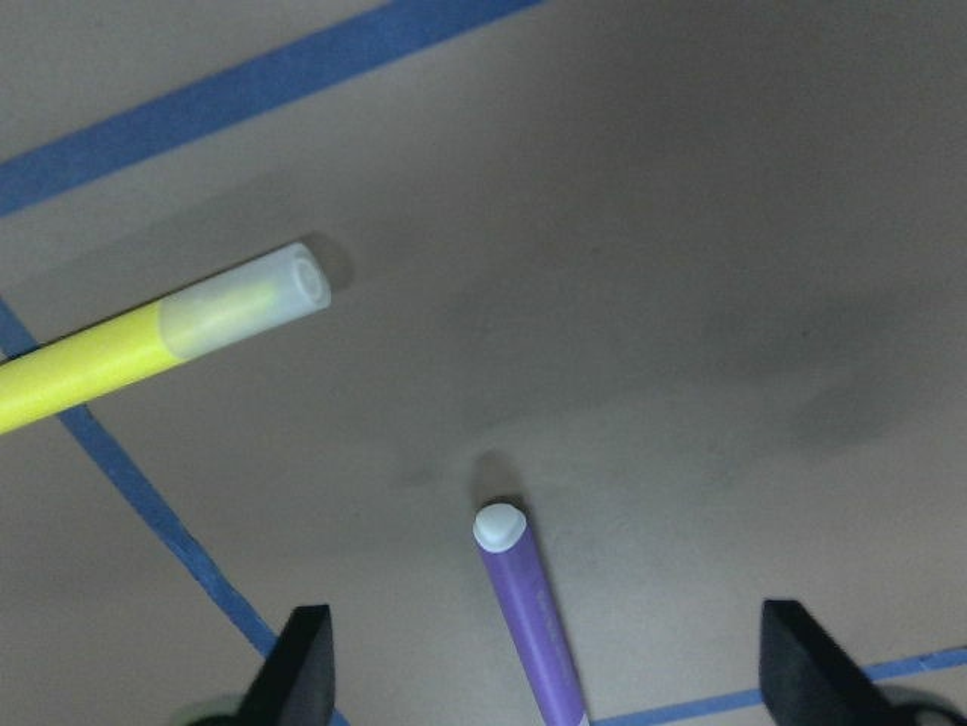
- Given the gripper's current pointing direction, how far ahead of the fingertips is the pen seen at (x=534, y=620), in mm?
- Approximately 49 mm.
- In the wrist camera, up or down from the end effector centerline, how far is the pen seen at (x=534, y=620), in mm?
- Down 26 mm.
